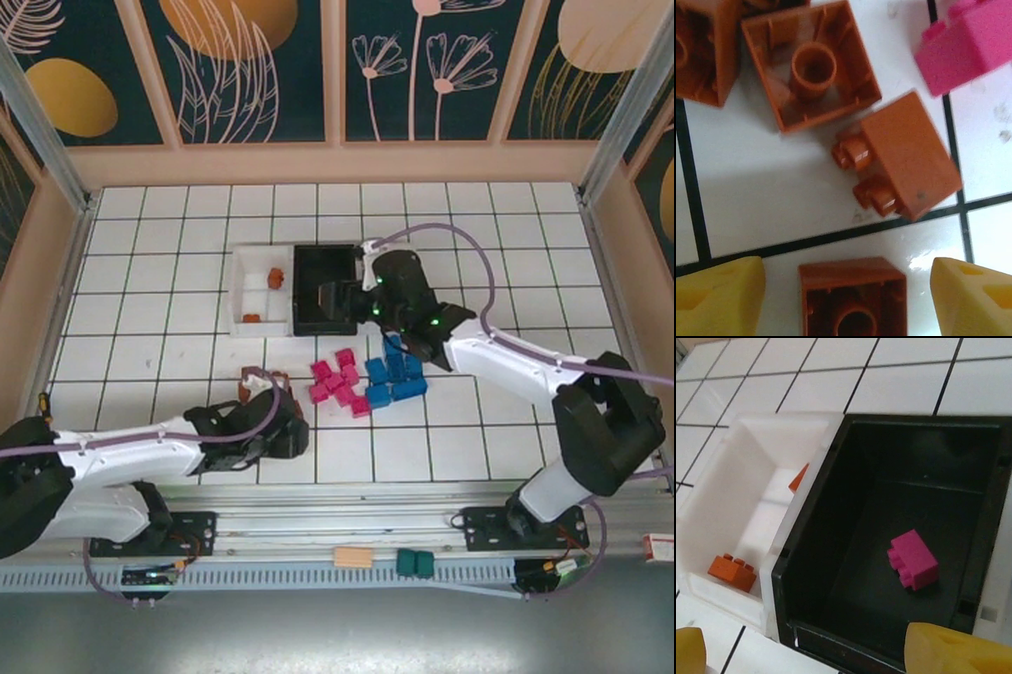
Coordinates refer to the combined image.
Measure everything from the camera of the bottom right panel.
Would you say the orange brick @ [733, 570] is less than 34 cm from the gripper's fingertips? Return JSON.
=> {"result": true}
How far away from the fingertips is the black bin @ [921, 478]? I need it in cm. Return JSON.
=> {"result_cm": 22.5}
